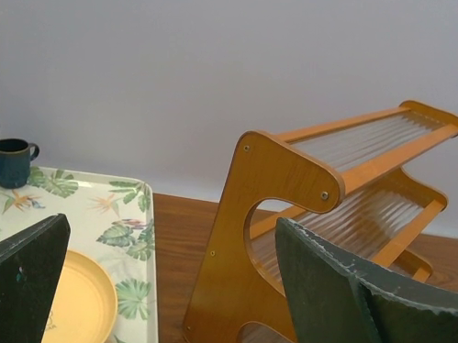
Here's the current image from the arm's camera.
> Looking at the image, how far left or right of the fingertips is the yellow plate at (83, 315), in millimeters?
left by 129 millimeters
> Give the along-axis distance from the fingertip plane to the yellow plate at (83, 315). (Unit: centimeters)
8.5 centimeters
